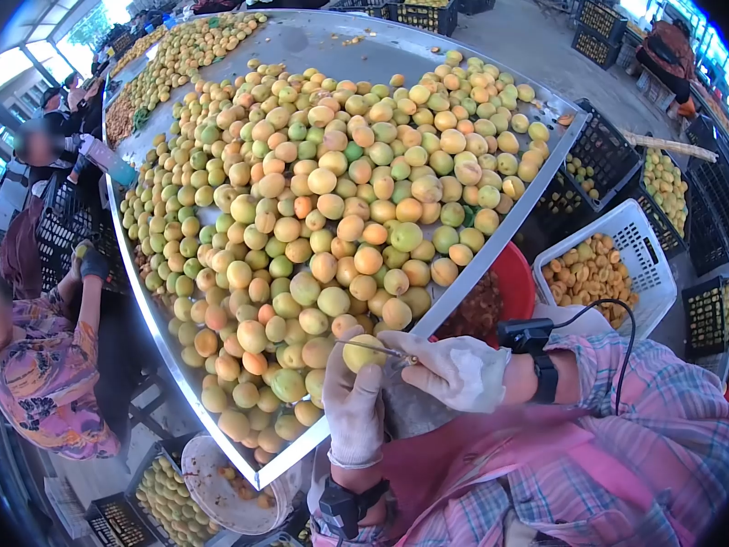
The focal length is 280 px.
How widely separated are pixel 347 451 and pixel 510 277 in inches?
22.30

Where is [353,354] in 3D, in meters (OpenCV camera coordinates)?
(-0.011, 0.081, 0.272)

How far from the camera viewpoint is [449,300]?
1.232ft

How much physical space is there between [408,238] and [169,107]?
3.683ft

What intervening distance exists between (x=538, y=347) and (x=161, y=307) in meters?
0.654

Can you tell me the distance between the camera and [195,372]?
425 mm

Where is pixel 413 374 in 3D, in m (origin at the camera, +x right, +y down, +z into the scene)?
(0.048, 0.098, 0.256)

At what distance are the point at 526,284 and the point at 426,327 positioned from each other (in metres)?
0.352

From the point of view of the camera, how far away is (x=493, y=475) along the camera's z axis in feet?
0.695

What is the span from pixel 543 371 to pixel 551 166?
400 millimetres

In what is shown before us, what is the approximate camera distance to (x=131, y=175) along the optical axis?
62.7 centimetres

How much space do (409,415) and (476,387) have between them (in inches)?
23.55

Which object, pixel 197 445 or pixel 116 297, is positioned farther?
pixel 116 297

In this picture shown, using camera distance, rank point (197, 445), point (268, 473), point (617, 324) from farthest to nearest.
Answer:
point (617, 324) → point (197, 445) → point (268, 473)

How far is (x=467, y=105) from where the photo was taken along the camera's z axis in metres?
0.498

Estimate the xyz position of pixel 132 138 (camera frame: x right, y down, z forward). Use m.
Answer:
(-0.966, -0.569, 0.758)

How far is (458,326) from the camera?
683mm

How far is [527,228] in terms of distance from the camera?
81.7cm

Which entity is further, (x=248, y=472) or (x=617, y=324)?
(x=617, y=324)

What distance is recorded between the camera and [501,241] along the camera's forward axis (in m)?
0.388

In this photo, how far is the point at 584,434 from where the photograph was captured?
19.2 centimetres

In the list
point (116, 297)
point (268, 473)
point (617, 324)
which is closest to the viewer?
point (268, 473)
